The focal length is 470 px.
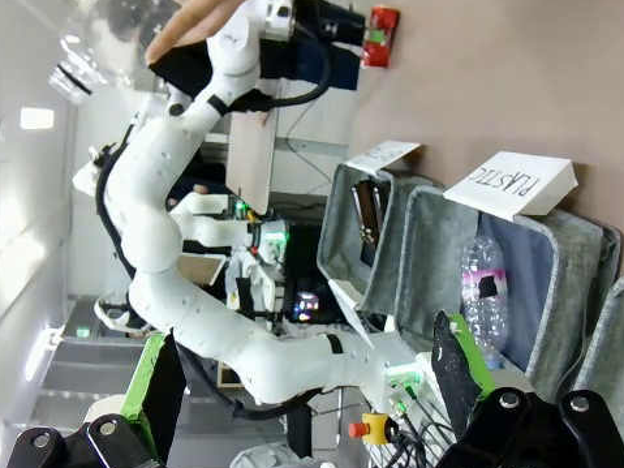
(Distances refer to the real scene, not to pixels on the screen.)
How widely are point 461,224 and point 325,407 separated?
8.187ft

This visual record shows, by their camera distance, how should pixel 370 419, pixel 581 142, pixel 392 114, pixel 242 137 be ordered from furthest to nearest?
pixel 242 137 → pixel 370 419 → pixel 392 114 → pixel 581 142

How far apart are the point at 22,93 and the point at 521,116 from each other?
3.924 m

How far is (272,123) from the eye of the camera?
6.430ft

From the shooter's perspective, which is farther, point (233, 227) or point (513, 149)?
point (233, 227)

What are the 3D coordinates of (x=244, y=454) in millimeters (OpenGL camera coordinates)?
(-395, -1321, -2608)

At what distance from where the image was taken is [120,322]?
1758 millimetres

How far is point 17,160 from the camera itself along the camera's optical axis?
3.285 meters

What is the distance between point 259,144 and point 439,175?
1508 mm

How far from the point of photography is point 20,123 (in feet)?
10.745

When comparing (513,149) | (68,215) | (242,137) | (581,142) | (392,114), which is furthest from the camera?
(68,215)

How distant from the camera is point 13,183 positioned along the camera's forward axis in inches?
127.07

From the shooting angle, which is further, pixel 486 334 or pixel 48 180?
pixel 48 180

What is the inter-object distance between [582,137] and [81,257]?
219.26 inches

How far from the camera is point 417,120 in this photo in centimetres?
76.2

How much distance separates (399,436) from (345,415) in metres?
1.974

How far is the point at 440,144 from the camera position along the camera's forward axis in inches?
27.51

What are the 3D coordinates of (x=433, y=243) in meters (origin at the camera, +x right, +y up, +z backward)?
(0.167, -0.013, -0.636)

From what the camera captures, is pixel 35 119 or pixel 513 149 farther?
pixel 35 119

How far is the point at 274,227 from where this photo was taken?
6.456 ft

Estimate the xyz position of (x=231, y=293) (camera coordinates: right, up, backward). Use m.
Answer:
(-0.407, -0.304, -2.354)

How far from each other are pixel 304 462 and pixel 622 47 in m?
2.608

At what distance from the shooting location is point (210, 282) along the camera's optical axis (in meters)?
2.815
